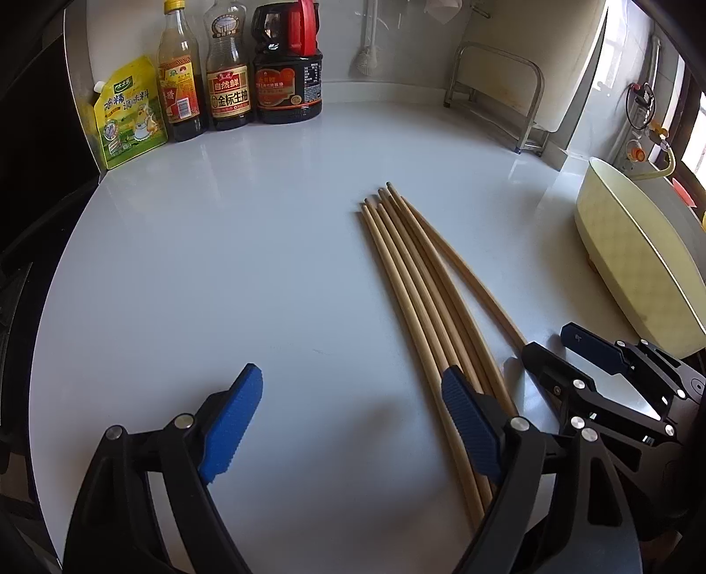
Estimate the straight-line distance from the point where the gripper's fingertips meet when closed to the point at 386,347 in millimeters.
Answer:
26

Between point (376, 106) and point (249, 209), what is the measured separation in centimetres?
34.7

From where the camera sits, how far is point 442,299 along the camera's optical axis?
0.530 feet

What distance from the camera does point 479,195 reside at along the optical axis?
24.2 centimetres

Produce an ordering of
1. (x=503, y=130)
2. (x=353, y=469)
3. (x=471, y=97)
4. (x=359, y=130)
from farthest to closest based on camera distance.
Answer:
(x=471, y=97)
(x=503, y=130)
(x=359, y=130)
(x=353, y=469)

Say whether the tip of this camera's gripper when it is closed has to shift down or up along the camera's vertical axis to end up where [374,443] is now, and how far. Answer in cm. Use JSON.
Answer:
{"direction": "down", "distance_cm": 3.7}

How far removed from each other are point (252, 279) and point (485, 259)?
0.170 metres

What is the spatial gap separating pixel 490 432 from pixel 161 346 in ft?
0.571

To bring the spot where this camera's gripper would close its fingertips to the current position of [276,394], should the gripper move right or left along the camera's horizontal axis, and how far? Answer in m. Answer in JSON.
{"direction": "left", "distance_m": 0.038}

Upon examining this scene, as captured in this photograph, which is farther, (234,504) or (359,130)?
(359,130)

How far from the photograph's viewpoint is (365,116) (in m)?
0.351

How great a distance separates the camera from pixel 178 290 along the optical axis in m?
0.158

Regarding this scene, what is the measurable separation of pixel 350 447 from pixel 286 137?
13.26 inches

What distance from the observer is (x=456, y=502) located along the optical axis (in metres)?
0.098

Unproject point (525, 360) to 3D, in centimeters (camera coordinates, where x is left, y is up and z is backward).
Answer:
(-10.6, -3.9, -13.7)

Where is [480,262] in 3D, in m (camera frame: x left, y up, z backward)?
(-0.097, 0.025, -0.188)

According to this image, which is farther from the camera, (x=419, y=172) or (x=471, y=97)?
(x=471, y=97)

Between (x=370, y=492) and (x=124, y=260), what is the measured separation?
0.813ft

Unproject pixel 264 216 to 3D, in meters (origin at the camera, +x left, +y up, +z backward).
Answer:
(0.069, 0.063, -0.201)

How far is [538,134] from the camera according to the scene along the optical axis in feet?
1.086

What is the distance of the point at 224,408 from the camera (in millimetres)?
80

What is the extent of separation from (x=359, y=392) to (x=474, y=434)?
6.6 cm

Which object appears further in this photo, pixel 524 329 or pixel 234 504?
pixel 524 329

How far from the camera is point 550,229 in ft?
0.744

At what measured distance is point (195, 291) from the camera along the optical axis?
0.520 ft

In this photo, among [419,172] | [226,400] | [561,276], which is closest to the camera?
[226,400]

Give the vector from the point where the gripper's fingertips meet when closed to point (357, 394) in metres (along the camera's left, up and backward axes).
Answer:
(-0.003, -0.015, 0.000)
